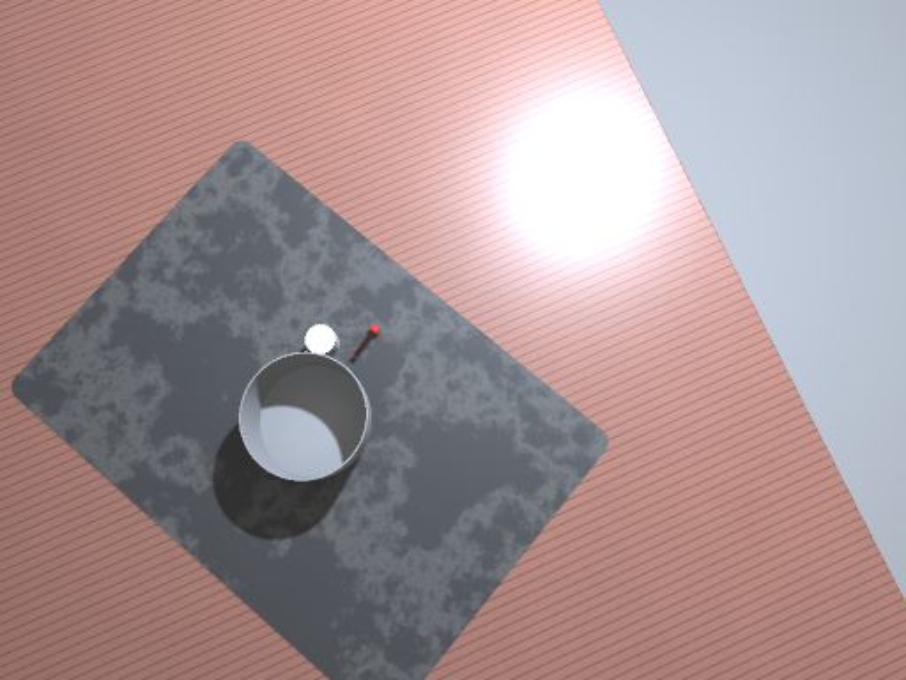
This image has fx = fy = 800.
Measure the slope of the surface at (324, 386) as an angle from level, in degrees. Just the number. 0
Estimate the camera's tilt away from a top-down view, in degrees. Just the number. 10
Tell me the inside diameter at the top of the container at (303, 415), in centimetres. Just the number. 11.4
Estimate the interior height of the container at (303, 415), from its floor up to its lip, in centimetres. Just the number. 6.4
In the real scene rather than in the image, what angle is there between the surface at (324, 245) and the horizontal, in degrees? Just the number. 0
